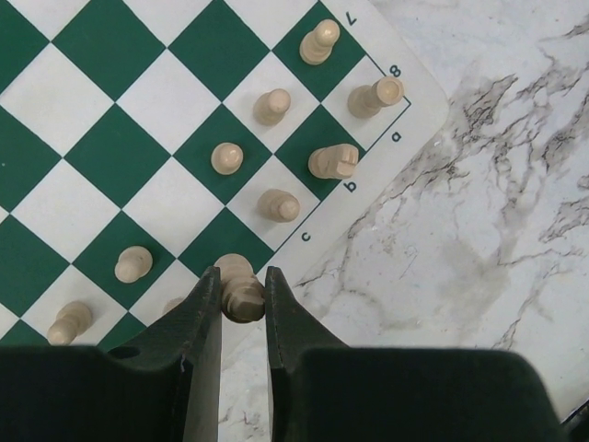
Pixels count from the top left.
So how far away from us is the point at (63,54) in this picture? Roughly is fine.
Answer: 18 centimeters.
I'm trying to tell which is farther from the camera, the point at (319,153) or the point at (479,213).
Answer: The point at (479,213).
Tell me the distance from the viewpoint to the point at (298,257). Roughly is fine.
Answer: 22 centimeters.
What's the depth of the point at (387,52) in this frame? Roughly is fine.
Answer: 22 centimeters.
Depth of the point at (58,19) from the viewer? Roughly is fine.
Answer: 18 centimeters.
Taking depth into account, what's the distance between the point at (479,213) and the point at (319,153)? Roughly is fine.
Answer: 11 centimeters.
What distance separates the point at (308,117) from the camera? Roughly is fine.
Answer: 21 centimeters.
